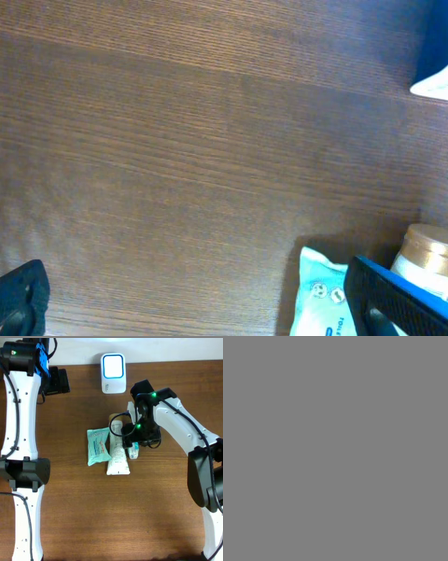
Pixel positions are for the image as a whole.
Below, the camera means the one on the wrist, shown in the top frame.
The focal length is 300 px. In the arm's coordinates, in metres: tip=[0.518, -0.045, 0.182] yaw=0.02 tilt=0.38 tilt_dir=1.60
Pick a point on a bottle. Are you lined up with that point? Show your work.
Bottle: at (436, 266)
Spot straight below the gripper: (198, 188)
Gap right in the picture ≈ 0.193 m
Gap up in the picture ≈ -0.055 m
Picture right, in the arm's axes = (cos(yaw), sin(yaw)) = (cos(0.02), sin(0.02)) = (1.000, 0.020)
Picture up, in the arm's axes = (-sin(yaw), cos(yaw)) = (-0.020, 1.000)
Move = gap right · picture right + gap up · picture up = 0.193 · (1.000, 0.020) + (-0.055) · (-0.020, 1.000) = (0.194, -0.051) m
Target = tip + move = (0.518, -0.045) + (0.194, -0.051) = (0.712, -0.096) m
Distance to move = √(0.194² + (-0.051)²) = 0.201 m
Lined up (within 0.02 m)? 0.201 ≥ 0.02, so no
